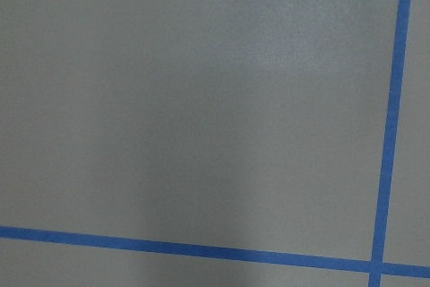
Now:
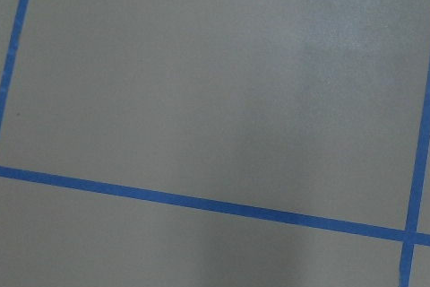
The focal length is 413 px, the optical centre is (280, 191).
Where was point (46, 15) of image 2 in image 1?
out of view
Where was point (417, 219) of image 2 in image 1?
[383, 249]
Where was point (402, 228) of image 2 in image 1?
[368, 259]
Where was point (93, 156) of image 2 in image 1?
[30, 202]
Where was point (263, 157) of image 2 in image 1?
[219, 193]
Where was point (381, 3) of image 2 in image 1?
[336, 18]
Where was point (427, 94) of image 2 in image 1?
[389, 118]
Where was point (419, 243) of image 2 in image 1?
[387, 273]
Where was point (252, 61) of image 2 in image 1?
[199, 88]
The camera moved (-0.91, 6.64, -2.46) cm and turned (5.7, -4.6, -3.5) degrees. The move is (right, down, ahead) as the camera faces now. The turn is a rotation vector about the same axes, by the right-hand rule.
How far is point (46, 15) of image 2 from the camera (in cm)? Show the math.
Same point in image 1: out of view, so can't triangulate
Depth ≈ 40.7 cm
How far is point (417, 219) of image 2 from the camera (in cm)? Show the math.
Same point in image 1: (383, 249)
Lens distortion: small
With the camera's turn undone = (383, 249) rotated by (-5.7, 4.6, 3.5) degrees = (416, 301)
Shift in y = 301 − 219 = 82 px
Pixels from centre = 301 − 191 = 110 px
Depth = (focal length × move down − pixels from centre × move ahead) / shift = (413 × 6.64 − 110 × (-2.46)) / 82 = (2742.32 − (-270.6)) / 82 = 3012.92 / 82 = 36.7 cm
